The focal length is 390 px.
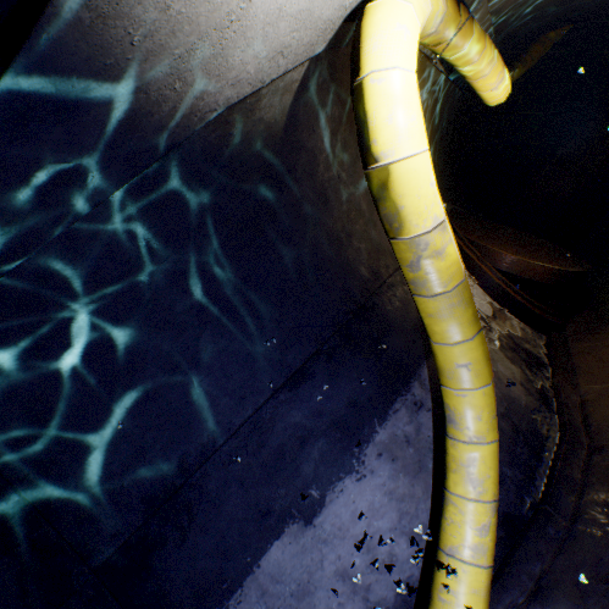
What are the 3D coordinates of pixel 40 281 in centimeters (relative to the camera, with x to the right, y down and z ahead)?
(-168, -15, 240)

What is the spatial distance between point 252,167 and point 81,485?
2914 mm

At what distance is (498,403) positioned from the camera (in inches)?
171

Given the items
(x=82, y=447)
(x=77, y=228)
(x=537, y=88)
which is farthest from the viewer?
(x=537, y=88)

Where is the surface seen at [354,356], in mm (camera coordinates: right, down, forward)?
(491, 519, 3946)

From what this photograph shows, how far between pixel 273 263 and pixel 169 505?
232 centimetres

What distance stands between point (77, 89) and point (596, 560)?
495cm

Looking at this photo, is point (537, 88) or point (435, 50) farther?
point (537, 88)

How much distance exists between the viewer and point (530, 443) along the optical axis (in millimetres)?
4252

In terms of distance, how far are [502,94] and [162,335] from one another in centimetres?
549

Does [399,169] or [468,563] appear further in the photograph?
[468,563]

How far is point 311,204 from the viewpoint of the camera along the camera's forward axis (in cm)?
372

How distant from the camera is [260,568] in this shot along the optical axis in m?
3.46

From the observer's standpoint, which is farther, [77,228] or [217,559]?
[217,559]

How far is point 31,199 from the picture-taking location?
1.84m

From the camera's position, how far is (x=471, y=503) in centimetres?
321

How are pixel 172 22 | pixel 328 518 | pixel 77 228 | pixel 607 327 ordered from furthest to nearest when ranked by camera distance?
1. pixel 607 327
2. pixel 328 518
3. pixel 77 228
4. pixel 172 22

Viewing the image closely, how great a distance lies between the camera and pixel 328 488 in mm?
3676

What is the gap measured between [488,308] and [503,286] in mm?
592

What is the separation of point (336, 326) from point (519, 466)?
7.55 ft

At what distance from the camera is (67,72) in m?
1.51

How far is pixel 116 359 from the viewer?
3.05m

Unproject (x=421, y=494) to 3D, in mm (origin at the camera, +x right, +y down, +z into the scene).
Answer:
(1079, 1765, 3739)
